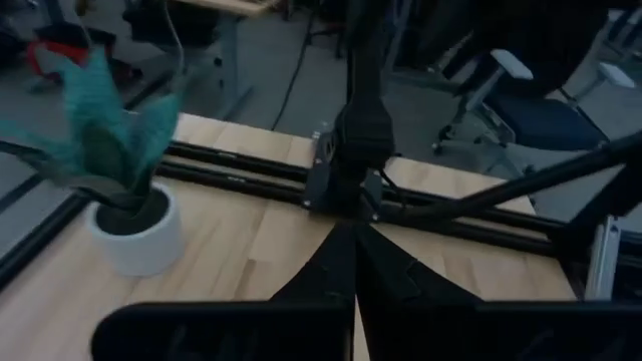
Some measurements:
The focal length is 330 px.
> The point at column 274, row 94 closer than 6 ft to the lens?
No.
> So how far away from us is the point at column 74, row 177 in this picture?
1 ft.
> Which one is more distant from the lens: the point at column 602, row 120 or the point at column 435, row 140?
The point at column 602, row 120.
